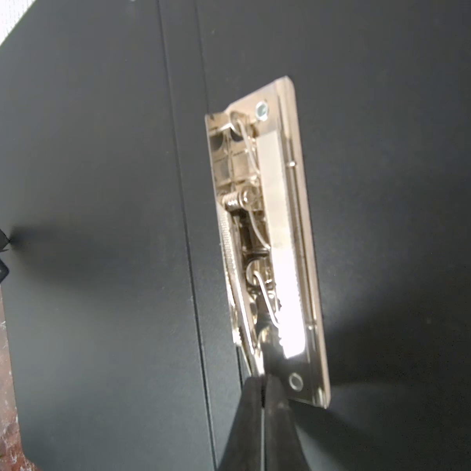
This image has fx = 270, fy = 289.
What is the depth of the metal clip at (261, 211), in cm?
9.0
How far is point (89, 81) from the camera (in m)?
0.14
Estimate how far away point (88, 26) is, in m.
0.14
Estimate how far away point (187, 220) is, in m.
0.11
